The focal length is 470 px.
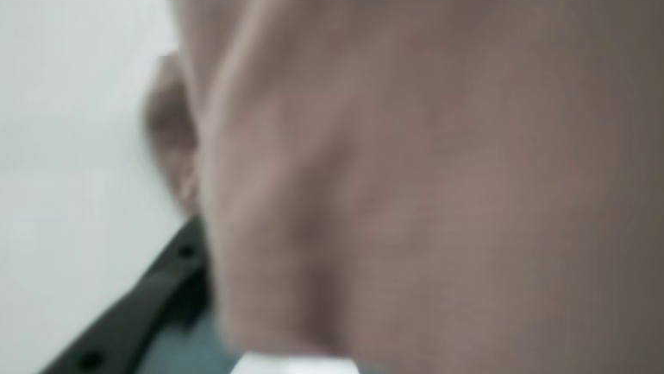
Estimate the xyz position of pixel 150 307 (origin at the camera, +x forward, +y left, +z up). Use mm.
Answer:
(70, 28, -19)

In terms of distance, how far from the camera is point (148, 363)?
0.199 feet

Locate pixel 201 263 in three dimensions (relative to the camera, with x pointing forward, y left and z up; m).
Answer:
(0.082, 0.023, -0.014)

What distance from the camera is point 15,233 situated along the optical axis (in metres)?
0.134

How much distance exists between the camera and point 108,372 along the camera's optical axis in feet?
0.188

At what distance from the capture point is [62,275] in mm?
128

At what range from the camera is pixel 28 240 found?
133mm

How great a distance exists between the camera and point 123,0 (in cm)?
20.4

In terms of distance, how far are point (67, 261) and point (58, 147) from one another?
0.045 meters

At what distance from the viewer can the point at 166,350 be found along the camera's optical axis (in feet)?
0.218

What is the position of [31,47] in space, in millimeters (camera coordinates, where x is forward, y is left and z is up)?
(182, 121, 56)

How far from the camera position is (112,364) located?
0.193 ft

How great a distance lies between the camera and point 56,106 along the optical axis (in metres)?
0.164
